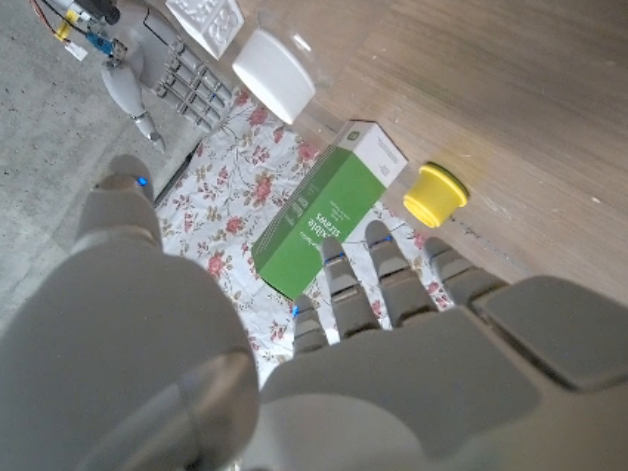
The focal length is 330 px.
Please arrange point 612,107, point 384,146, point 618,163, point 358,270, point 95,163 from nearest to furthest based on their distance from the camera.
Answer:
point 612,107
point 618,163
point 384,146
point 358,270
point 95,163

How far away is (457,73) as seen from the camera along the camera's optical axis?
19.1cm

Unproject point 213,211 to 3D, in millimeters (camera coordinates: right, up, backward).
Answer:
(-304, 63, -969)

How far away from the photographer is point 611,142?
153 millimetres

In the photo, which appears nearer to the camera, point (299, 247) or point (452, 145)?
point (452, 145)

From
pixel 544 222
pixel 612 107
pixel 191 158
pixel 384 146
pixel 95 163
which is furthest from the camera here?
pixel 191 158

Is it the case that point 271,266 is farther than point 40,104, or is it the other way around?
point 40,104

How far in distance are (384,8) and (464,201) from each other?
18.9cm

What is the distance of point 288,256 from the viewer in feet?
1.198

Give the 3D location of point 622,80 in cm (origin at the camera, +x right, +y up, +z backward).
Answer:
(10.8, 5.0, -12.7)

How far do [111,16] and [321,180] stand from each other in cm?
28.1

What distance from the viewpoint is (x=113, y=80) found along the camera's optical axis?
406 millimetres

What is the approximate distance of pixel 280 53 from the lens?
0.465 ft

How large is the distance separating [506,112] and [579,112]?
0.039m

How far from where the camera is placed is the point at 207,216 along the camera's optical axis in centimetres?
97.5

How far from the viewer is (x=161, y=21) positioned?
0.428 metres

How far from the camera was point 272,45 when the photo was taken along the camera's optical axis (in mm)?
141

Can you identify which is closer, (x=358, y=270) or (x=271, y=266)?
(x=271, y=266)

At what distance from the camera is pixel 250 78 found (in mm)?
147

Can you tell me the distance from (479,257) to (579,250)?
25.0cm

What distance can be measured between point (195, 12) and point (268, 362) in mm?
663

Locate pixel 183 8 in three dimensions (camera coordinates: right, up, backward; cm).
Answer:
(-14.1, 22.3, -35.7)

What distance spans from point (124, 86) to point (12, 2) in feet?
1.693
